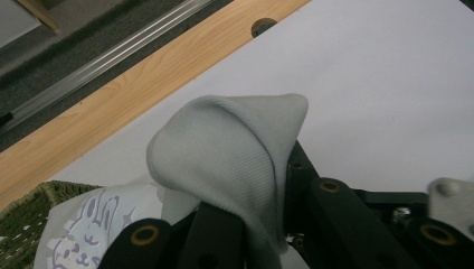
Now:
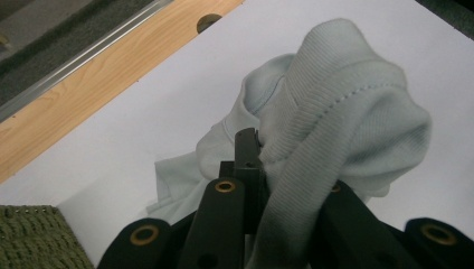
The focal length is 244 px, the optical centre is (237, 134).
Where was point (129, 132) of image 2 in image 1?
hidden
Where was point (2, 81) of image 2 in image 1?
[51, 64]
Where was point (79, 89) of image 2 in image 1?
[139, 81]
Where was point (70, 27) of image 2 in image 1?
[114, 17]
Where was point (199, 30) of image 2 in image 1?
[254, 34]
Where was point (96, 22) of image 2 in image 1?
[138, 14]
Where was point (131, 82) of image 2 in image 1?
[186, 79]
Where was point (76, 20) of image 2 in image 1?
[119, 10]
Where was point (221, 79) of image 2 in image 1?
[274, 82]
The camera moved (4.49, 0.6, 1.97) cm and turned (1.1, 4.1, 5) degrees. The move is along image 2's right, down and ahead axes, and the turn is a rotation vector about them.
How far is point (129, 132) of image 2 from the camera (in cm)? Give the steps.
Same point in image 1: hidden, so can't triangulate
Depth by eye ≈ 32.5 cm
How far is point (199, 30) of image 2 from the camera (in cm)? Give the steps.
Same point in image 1: (254, 34)
Lens distortion: small
With the camera's turn undone = (254, 34) rotated by (-1.1, -4.1, -5) degrees = (228, 39)
Parallax in x = 228 - 199 = 29 px
Pixels from centre = 228 - 237 = -9 px
Depth = (focal length * move right - pixels from centre * move ahead) / parallax = (244 * 4.49 - (-9) * 1.97) / 29 = (1095.56 - (-17.73)) / 29 = 1113.29 / 29 = 38.4 cm
